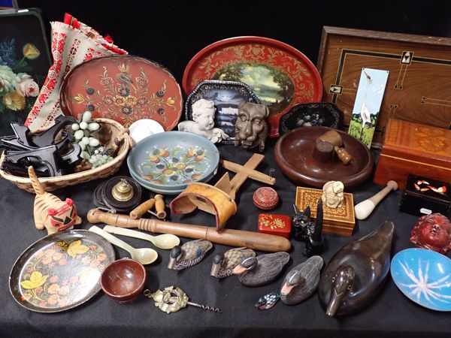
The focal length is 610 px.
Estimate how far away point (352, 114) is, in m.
1.45
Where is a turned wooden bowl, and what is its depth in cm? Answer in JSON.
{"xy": [316, 170], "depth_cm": 138.5}
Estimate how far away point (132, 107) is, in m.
1.49
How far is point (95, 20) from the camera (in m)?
1.41
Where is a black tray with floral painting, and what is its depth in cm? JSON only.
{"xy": [60, 270], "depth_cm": 122.4}
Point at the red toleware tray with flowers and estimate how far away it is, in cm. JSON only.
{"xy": [258, 72], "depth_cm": 146.1}
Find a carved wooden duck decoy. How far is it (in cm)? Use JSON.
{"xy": [356, 273], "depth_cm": 114.7}
